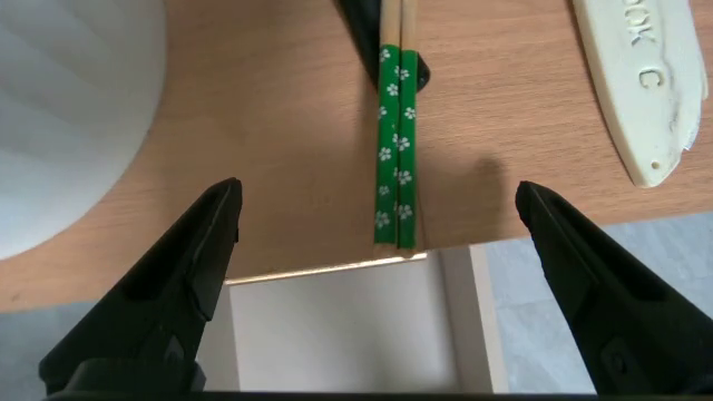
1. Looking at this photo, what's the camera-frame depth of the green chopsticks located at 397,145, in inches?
Around 5.6 in.
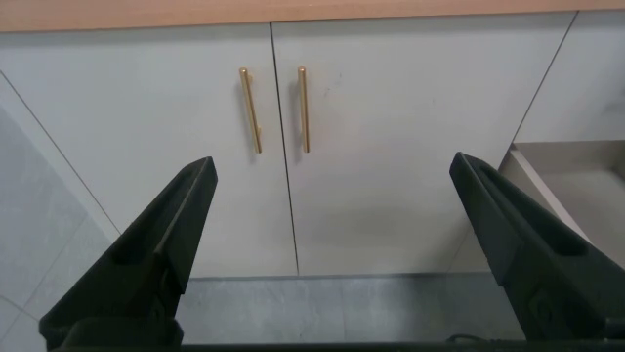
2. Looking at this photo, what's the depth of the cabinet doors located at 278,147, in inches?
Around 21.1 in.
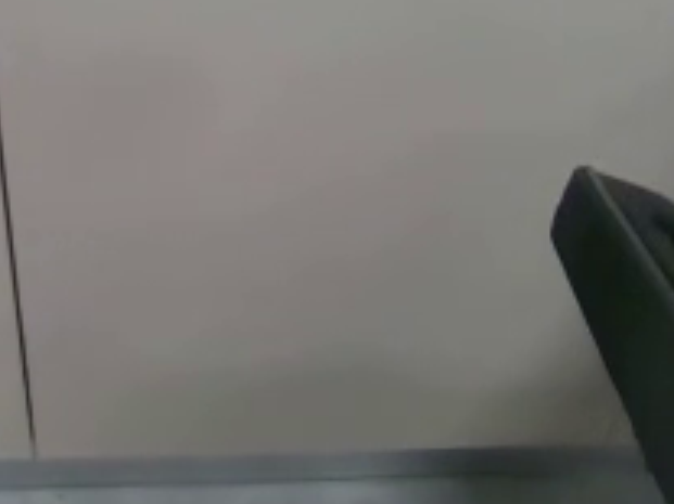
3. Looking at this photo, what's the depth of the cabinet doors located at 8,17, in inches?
Around 18.3 in.
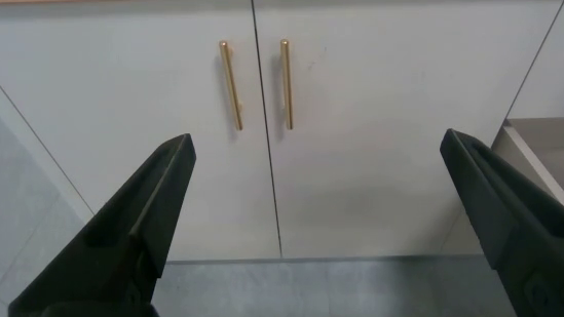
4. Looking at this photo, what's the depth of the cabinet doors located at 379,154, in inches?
Around 23.0 in.
